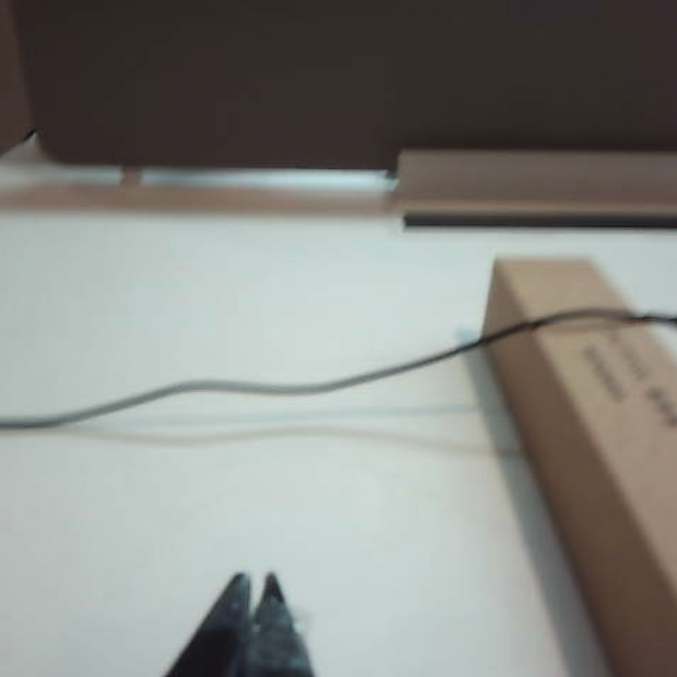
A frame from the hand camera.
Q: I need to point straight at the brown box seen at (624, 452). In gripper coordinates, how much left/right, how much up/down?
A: 0.135 m right / 0.091 m down
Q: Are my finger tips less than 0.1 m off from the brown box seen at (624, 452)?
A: nope
